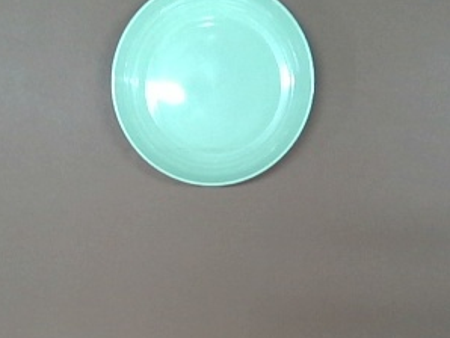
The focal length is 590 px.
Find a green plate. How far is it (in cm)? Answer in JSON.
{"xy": [213, 62], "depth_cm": 59.3}
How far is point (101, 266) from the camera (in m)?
0.64
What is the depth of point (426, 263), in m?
0.62
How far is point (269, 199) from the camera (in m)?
0.62
